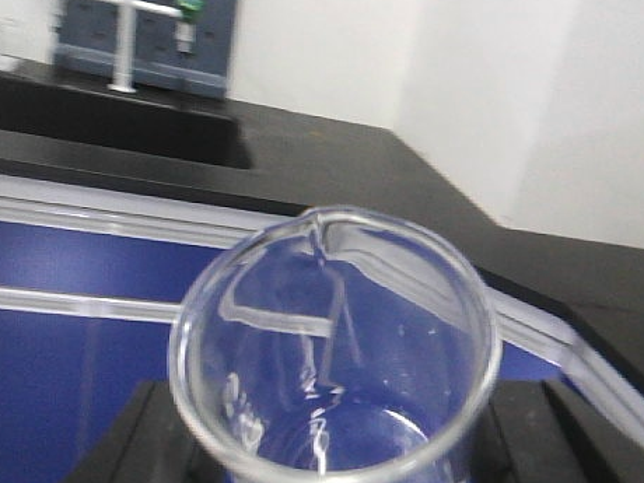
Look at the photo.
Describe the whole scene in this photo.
A clear, upturned glass or plastic cup fills the lower middle of the view, with dark gripper parts on both sides of its base. Behind it are blue panels with pale horizontal trim beneath a dark countertop. A black recess that looks like a sink is at the upper left, and a plain pale wall rises at the upper right.
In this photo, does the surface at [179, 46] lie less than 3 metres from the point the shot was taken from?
yes
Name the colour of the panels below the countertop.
The panels are blue.
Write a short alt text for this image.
A clear cup held up by a gripper in front of a dark countertop with blue panels below.
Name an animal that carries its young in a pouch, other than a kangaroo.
A koala carries its young in a pouch.
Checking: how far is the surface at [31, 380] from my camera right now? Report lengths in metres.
It's 1.16 metres away.
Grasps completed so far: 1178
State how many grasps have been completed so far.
1178 grasps
